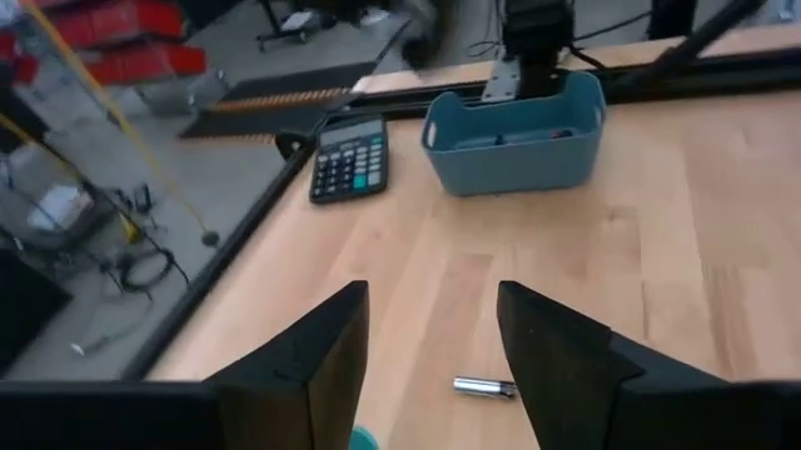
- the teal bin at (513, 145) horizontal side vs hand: right
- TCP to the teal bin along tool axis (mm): 339
